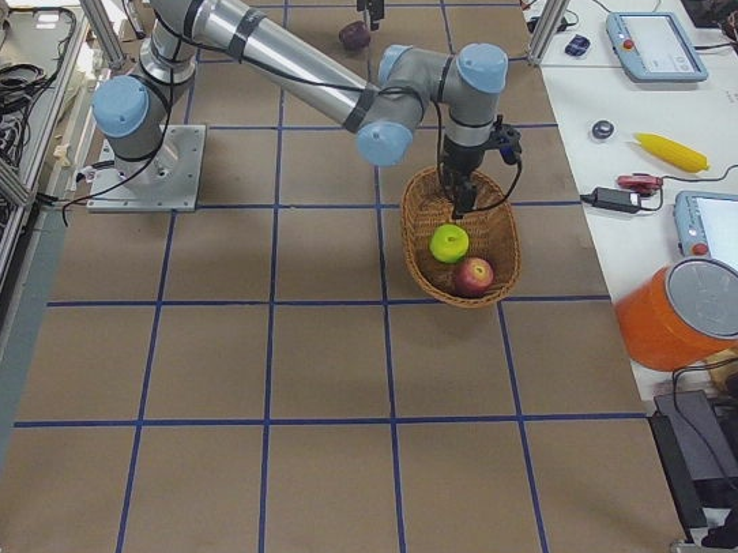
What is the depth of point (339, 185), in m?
1.215
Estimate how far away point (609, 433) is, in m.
0.930
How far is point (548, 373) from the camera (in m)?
0.985
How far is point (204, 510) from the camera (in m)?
0.877
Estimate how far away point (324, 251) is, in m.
1.126
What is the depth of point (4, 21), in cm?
237.2
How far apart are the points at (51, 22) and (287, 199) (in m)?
2.129
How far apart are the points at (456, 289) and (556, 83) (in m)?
0.816
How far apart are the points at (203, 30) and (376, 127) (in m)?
0.281
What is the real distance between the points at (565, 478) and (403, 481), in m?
0.288
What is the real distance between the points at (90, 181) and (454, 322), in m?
0.905
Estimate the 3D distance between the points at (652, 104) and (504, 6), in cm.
51.8
